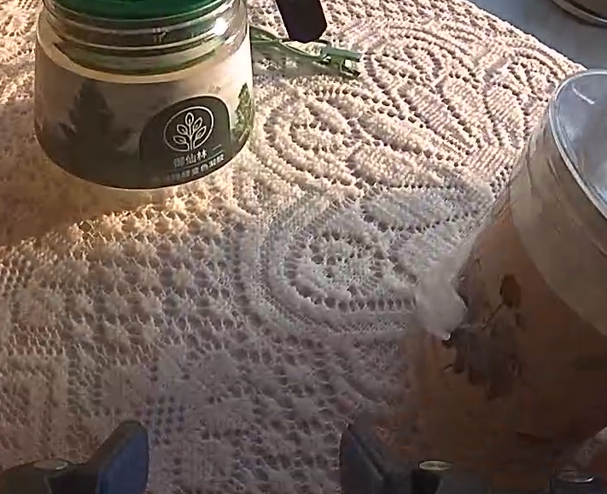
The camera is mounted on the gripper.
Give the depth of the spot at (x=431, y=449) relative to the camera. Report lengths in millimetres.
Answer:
About 196 millimetres from the camera.
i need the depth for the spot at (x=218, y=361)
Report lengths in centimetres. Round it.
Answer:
Maybe 20 centimetres.
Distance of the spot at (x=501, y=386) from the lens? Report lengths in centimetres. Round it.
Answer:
It's 17 centimetres away.
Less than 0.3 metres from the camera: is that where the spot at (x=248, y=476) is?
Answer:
yep
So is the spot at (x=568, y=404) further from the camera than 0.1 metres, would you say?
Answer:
yep
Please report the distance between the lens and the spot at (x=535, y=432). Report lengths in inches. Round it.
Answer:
7 inches.
